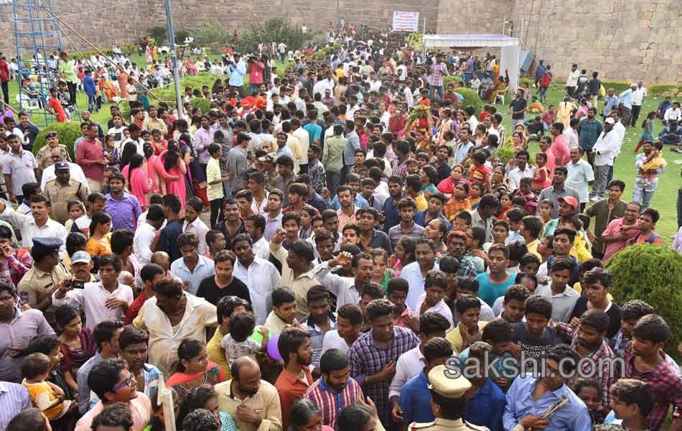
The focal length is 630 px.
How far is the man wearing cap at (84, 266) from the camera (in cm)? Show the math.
Edges: (84, 250), (84, 282)
True size ≈ 26.1 cm
Size in pixels = 282 - 250 = 32 px
Distance from the camera = focal length * true size / size in pixels = 630 * 26.1 / 32 = 513.8 cm
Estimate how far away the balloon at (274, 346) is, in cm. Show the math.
Edges: (275, 334), (279, 361)
True size ≈ 18.3 cm
Size in pixels = sqrt((279 - 275)^2 + (361 - 334)^2) = 27 px
Distance from the camera = focal length * true size / size in pixels = 630 * 18.3 / 27 = 427.0 cm
